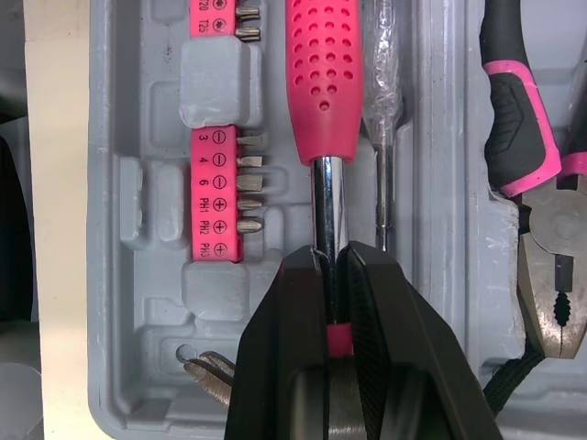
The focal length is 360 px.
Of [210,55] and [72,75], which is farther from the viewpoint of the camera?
[72,75]

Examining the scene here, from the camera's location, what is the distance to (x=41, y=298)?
148 millimetres

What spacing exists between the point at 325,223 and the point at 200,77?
68 mm

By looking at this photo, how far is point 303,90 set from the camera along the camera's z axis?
0.098 metres

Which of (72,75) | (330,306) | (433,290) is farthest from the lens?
(72,75)

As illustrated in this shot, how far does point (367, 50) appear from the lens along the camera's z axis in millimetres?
123

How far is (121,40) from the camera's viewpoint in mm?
128

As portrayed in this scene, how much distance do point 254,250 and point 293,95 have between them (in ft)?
0.179

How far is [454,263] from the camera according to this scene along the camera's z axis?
0.117m

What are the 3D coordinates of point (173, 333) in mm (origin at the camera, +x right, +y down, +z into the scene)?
(-44, 40, 133)

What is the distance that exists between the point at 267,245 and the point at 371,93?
0.063 m

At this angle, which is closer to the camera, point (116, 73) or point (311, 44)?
point (311, 44)

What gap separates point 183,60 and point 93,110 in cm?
3.6

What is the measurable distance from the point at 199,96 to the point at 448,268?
0.100m

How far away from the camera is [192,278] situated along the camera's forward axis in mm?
122

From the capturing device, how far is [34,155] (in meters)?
0.145

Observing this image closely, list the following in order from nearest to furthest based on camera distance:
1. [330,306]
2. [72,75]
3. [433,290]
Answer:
[330,306] → [433,290] → [72,75]

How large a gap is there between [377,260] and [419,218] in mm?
42

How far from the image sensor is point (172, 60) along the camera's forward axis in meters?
0.137

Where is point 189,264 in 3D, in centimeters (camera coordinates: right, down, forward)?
(-3.6, 1.4, 12.3)

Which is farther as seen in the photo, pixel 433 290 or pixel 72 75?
pixel 72 75

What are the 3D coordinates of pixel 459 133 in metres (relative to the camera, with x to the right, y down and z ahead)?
(0.054, -0.030, 0.117)

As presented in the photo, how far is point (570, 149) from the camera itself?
4.64 inches
